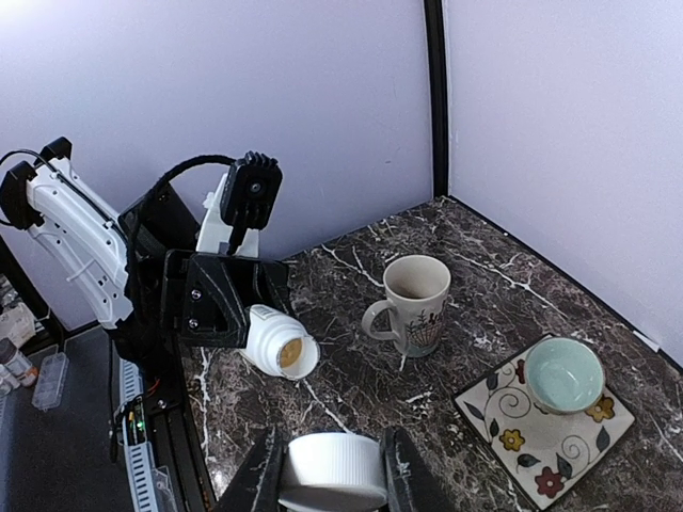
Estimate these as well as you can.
Starting at the camera, which would the arm touch after the shorter straight move, the white ribbed cap at (x=333, y=472) or the mug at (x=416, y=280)?
the white ribbed cap
In a horizontally mirrored copy of this shot, the mug sits on which side of the white bottle at (x=281, y=349), right or left?
left
On the horizontal interval spanning the centers of the white bottle at (x=281, y=349) and the mug, which end, right or left, is the mug at?
right
After exchanging the positions of the white ribbed cap at (x=333, y=472) and the white bottle at (x=281, y=349), would the camera see the white bottle at (x=281, y=349) as the more distant of the two?
no
Suppose a depth sensor read the mug as exactly as far away as the white bottle at (x=281, y=349), and the reading for the white bottle at (x=281, y=349) was accurate. Was the reading for the mug too low or too high?
too low
